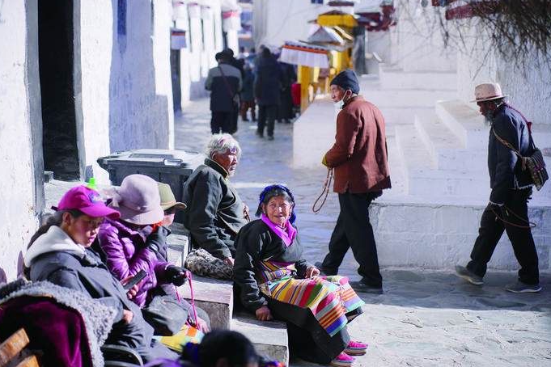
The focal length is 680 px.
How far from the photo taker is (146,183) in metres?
3.74

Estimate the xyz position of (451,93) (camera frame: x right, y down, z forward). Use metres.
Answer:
(3.21, -1.64, 12.43)

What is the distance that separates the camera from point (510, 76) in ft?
23.8

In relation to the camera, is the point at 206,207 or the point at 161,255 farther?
the point at 206,207

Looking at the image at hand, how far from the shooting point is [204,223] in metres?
4.84

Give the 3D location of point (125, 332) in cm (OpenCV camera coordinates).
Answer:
(-70, 69, 317)

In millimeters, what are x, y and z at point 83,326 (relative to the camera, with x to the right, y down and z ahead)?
(-769, 573, 2739)

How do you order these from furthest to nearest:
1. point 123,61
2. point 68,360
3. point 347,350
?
point 123,61 > point 347,350 > point 68,360

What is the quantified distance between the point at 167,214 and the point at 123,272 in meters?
0.68

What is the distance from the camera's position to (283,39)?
3754 cm

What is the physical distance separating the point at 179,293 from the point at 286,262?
0.74 m

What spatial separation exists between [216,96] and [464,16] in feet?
28.2

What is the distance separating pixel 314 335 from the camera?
4.28 meters

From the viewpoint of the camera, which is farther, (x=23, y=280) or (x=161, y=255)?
(x=161, y=255)

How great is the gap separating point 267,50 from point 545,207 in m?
9.90

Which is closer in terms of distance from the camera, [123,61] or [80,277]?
[80,277]

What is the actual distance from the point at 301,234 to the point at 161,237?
155 inches

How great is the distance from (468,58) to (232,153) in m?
5.39

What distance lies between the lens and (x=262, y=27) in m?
40.1

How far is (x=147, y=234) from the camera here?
3.84 metres

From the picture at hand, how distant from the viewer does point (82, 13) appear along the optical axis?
6.33 metres

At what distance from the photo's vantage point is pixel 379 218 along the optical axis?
257 inches

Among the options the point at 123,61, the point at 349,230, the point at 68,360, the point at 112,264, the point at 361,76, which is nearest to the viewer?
the point at 68,360
